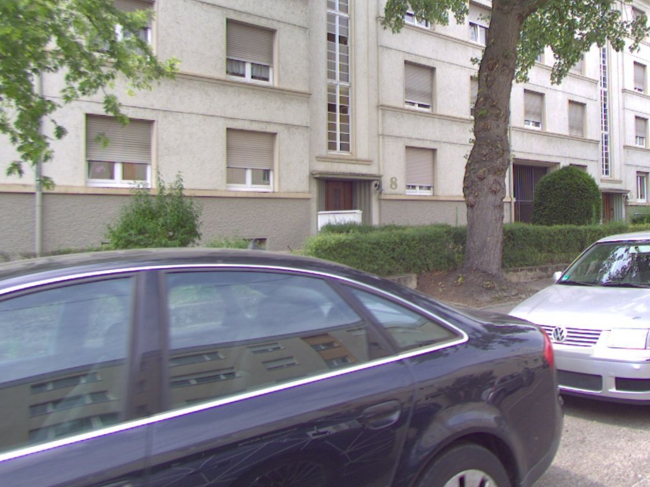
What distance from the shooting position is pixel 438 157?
2089 cm

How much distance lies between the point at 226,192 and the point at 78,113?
13.4 ft

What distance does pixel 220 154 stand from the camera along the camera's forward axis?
15997 millimetres

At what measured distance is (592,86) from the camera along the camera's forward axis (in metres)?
26.9

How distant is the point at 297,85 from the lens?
683 inches

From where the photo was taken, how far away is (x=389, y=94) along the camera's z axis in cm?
1947

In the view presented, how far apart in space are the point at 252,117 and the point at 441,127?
25.7 ft

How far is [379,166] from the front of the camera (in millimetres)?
19359

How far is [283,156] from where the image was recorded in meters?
17.1

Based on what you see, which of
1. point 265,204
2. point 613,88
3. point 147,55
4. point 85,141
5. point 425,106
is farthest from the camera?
point 613,88

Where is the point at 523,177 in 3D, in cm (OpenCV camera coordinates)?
(978, -309, 2719)

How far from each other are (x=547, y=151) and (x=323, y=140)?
39.6 ft

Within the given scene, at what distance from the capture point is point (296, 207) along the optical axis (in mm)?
17431

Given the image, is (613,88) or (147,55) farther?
(613,88)

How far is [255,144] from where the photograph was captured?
1684 cm

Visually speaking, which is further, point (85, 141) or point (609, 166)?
point (609, 166)

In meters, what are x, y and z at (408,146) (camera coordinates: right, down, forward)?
(3.02, -3.36, 20.27)

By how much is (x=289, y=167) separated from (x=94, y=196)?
544 cm

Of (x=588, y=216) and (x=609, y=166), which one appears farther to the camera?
(x=609, y=166)

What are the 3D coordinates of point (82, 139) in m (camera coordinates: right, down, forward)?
(-5.70, -2.41, 14.09)

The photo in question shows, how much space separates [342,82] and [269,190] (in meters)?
4.75

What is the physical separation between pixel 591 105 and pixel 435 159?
37.6 feet

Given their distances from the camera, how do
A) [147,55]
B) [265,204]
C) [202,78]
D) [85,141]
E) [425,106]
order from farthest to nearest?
[425,106]
[265,204]
[202,78]
[85,141]
[147,55]
